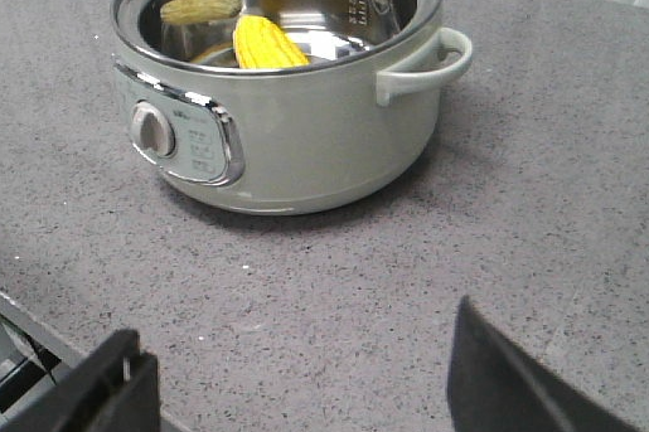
Horizontally in the photo, is the path from the corn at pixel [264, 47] to the small round knob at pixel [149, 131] to the right or to the left?
1: right
2: left
Answer:
2
In the photo, compared with the small round knob, is the corn down or up?
1: down
2: up
Answer:
2
